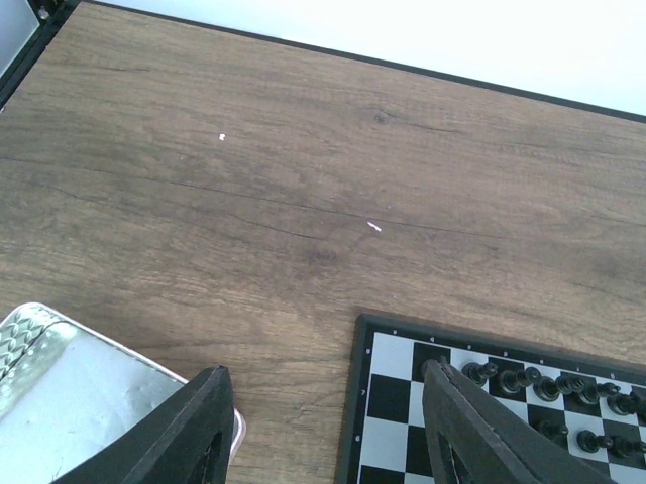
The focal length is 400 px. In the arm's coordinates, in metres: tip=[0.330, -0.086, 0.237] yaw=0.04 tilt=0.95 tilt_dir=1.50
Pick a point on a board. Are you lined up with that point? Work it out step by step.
Board: at (385, 449)
Spot straight below the gripper: (284, 439)
Offset right in the picture ≈ 0.072 m
Offset up in the picture ≈ -0.007 m
Picture right, in the arm's axes = (cos(yaw), sin(yaw)) = (cos(0.04), sin(0.04)) = (0.999, 0.040)
Picture up, in the arm's axes = (-sin(yaw), cos(yaw)) = (-0.040, 0.999)
Move = offset right · picture right + offset up · picture up = 0.072 · (0.999, 0.040) + (-0.007) · (-0.040, 0.999) = (0.072, -0.004) m
New position = tip + move = (0.330, -0.086) + (0.072, -0.004) = (0.402, -0.090) m
Length of the move = √(0.072² + (-0.004)²) = 0.072 m
Lined up (within 0.02 m)? 0.072 ≥ 0.02, so no
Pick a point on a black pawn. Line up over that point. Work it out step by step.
Black pawn: at (588, 441)
Spot straight below the gripper: (284, 439)
Offset right in the picture ≈ 0.230 m
Offset up in the picture ≈ -0.003 m
Picture right, in the arm's axes = (cos(yaw), sin(yaw)) = (cos(0.04), sin(0.04)) = (0.999, 0.040)
Picture up, in the arm's axes = (-sin(yaw), cos(yaw)) = (-0.040, 0.999)
Move = offset right · picture right + offset up · picture up = 0.230 · (0.999, 0.040) + (-0.003) · (-0.040, 0.999) = (0.230, 0.006) m
New position = tip + move = (0.330, -0.086) + (0.230, 0.006) = (0.560, -0.080) m
Length of the move = √(0.230² + 0.006²) = 0.230 m
Already lined up (within 0.02 m)? 0.230 ≥ 0.02, so no
